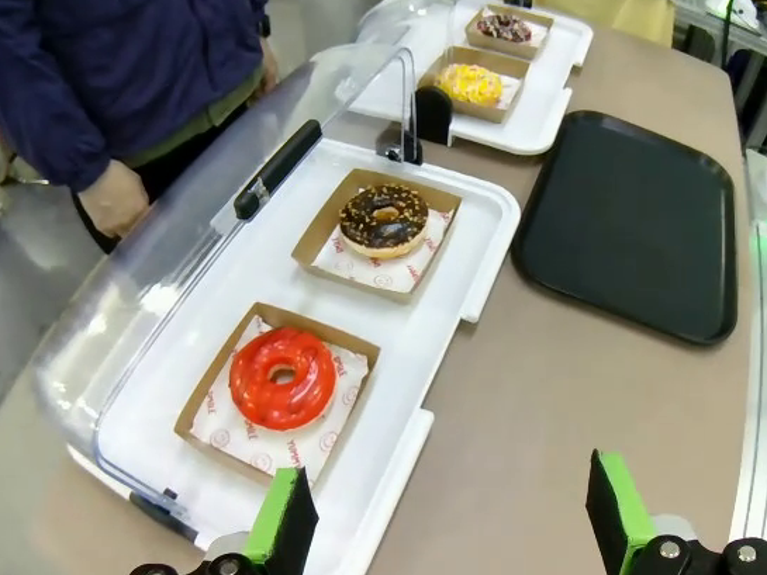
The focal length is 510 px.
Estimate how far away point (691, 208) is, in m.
0.585
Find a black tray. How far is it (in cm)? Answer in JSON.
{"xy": [625, 232], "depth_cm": 55.6}
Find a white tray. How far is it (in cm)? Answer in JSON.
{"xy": [369, 468], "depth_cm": 40.3}
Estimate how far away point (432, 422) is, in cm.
43.3
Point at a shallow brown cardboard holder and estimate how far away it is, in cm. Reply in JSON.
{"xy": [444, 201], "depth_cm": 54.9}
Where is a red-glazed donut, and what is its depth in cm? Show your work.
Position in the image: (272, 405)
Endpoints: (231, 392), (334, 366)
Size in the image = √((334 − 231)² + (392 − 366)²) = 106 px
Real size ≈ 9.1 cm
Distance from the camera = focal length × real size ÷ size in the image = 510 × 9.1 ÷ 106 = 43.8 cm
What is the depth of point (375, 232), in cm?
50.8
